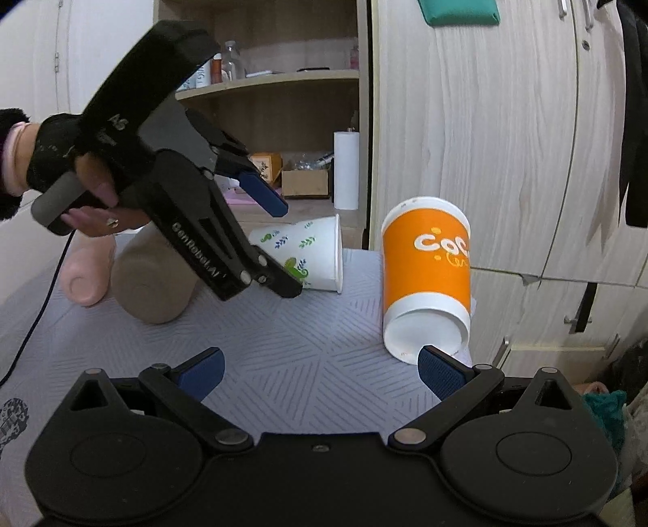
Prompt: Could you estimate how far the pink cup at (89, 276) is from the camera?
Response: 0.243 m

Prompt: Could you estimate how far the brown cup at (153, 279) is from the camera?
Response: 0.209 m

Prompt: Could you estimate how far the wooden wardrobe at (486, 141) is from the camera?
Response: 0.416 m

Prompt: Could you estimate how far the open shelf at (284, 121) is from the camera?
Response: 0.778 m

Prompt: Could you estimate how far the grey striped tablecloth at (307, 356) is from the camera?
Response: 0.214 m

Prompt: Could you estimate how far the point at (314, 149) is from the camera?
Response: 0.808 m

